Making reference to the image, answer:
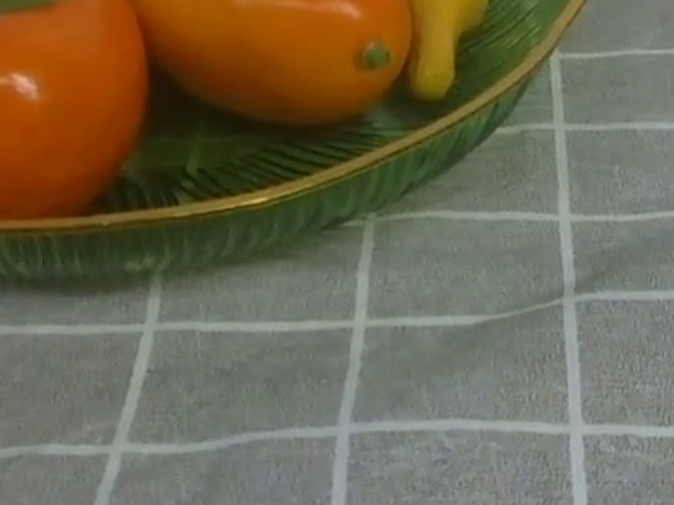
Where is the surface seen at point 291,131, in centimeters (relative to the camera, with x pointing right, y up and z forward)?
(-1.2, 3.2, 40.2)

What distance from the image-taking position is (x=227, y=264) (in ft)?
1.180

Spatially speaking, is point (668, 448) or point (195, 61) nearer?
point (668, 448)

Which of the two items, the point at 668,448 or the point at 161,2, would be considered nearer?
the point at 668,448

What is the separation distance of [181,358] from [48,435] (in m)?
0.034

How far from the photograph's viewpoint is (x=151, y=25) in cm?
37.9

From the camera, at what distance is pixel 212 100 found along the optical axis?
386mm

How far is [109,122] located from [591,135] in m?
0.127

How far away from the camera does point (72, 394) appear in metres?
0.330

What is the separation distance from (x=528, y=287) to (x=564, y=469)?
0.197ft

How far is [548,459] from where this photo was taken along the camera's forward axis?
297 millimetres

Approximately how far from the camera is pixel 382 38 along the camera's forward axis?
366mm

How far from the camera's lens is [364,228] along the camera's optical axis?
367mm

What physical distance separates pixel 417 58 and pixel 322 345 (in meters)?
0.097

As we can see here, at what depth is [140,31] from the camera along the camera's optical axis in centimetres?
36.3

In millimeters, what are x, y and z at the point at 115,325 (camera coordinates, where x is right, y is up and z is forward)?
(-50, -17, 346)

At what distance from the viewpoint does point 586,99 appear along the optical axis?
0.406m

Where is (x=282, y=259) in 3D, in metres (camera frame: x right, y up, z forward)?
(-0.013, -0.002, 0.360)

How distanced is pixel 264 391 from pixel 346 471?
0.032 meters

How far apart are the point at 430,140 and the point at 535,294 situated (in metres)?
0.044
